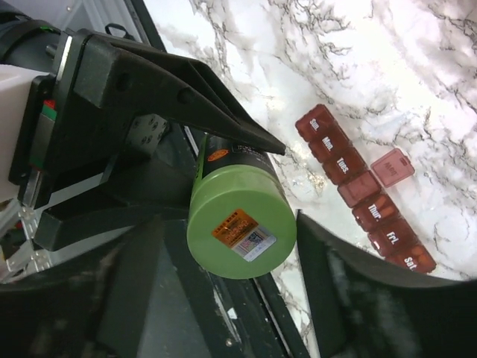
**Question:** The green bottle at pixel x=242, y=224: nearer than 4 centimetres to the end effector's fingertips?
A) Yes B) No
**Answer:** A) Yes

